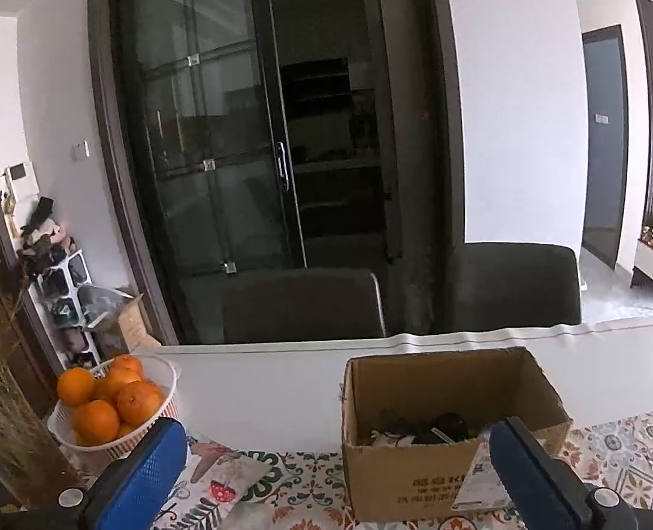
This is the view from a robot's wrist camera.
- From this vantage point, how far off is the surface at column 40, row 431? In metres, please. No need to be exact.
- The surface at column 40, row 431 sits about 0.4 metres away.
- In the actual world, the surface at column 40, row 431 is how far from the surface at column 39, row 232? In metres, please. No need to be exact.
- About 1.6 metres.
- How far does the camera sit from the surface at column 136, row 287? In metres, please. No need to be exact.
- It's 1.7 metres away.
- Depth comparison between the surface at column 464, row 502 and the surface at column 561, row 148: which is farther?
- the surface at column 561, row 148
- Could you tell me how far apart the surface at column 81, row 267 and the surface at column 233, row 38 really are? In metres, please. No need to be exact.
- My estimate is 1.4 metres.
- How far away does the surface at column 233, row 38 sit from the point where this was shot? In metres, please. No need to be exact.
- Looks like 1.4 metres.
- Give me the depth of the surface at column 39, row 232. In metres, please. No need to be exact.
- The camera is 1.5 metres from the surface at column 39, row 232.
